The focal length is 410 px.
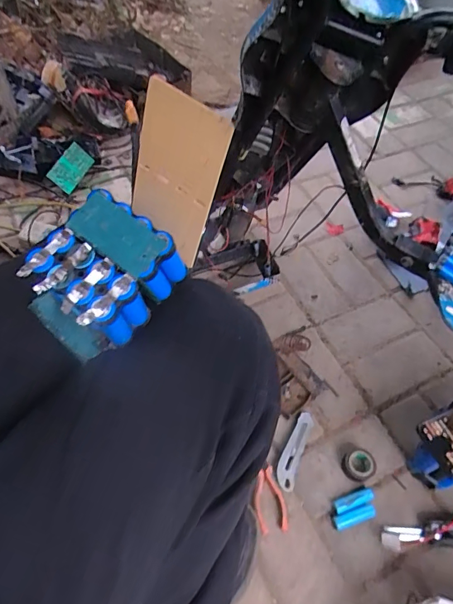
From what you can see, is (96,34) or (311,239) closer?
(311,239)

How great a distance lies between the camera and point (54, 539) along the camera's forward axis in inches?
11.05

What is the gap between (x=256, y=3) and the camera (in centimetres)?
160.5

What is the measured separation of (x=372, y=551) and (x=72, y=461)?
0.518 meters

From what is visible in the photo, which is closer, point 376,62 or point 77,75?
point 376,62

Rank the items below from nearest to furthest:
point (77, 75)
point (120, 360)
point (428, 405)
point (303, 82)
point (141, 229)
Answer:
1. point (141, 229)
2. point (120, 360)
3. point (303, 82)
4. point (428, 405)
5. point (77, 75)

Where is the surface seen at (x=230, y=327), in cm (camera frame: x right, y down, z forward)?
(0.3, 2.0, 32.0)

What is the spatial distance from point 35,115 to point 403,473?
1.231 meters

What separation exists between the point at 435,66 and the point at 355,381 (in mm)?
1138

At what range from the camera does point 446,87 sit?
4.526 ft

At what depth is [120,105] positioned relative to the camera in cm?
117.6

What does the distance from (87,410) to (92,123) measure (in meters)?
0.988

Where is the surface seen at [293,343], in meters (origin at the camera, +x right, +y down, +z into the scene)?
(0.122, 0.076, 0.747)

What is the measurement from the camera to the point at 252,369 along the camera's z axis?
32.1cm

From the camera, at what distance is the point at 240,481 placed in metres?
0.346

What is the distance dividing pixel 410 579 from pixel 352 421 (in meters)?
0.235

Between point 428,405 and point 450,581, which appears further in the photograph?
point 428,405

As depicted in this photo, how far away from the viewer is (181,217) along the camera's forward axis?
12.42 inches

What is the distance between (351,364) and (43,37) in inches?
52.49

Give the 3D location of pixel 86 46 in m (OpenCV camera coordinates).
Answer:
(-0.415, -0.758, 1.211)

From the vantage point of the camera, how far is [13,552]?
270mm

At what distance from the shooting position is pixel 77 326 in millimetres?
323

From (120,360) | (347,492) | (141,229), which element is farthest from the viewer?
(347,492)
